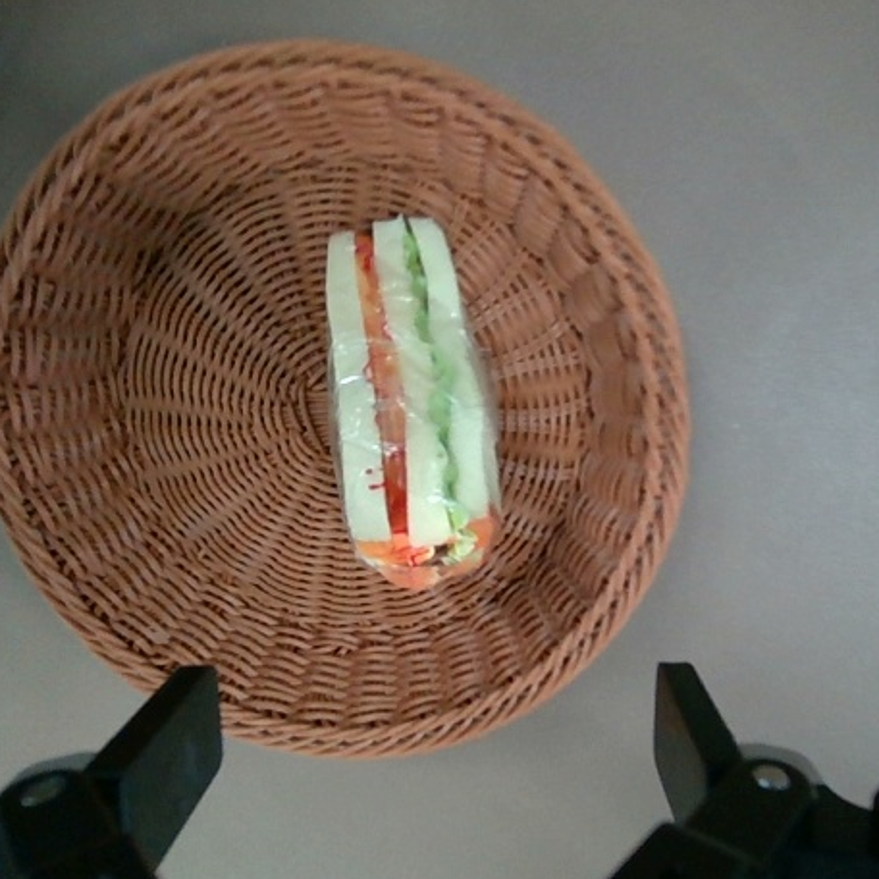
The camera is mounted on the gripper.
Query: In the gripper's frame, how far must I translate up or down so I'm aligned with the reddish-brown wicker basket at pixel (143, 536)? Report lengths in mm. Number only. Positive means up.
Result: -28
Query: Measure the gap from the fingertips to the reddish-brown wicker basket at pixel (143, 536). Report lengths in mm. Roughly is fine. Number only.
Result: 254
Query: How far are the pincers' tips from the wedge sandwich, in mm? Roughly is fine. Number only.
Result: 106
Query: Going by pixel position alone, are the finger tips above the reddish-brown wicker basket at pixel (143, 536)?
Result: no
